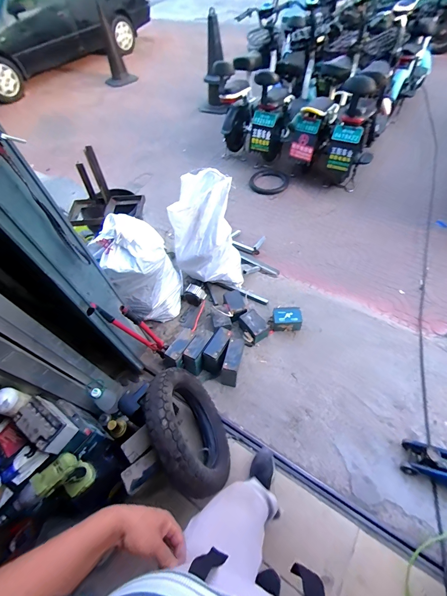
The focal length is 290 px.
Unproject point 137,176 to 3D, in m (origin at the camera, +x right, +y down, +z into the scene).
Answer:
(-0.798, -1.130, 2.658)

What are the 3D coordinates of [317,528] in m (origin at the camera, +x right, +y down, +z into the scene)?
(0.358, 0.875, 1.091)

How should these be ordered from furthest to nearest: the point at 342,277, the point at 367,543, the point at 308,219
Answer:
the point at 308,219, the point at 342,277, the point at 367,543

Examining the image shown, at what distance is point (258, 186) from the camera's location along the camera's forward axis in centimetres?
252.6

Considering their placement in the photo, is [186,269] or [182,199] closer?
[182,199]

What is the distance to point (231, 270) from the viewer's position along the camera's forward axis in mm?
1771

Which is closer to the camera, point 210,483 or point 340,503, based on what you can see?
point 210,483

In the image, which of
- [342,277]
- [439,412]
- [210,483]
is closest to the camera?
[210,483]

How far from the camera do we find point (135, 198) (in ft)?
5.47

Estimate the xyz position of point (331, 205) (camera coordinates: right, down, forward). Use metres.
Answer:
(0.882, -0.753, 2.344)

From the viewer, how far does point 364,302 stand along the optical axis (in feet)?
5.83

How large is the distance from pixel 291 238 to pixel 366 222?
0.61m

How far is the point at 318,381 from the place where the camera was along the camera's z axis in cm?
145.4

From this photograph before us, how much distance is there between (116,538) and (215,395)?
3.154ft

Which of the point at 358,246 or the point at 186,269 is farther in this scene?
the point at 358,246

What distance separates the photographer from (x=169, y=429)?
89.4cm

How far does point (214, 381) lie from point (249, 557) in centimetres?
81.8

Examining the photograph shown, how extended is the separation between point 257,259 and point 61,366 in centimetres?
137.9

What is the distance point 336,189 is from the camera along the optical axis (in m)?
2.49

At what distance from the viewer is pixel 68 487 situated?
2.891 feet

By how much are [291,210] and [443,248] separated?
3.596 feet

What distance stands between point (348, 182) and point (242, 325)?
5.431 ft

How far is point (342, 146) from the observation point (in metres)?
2.13
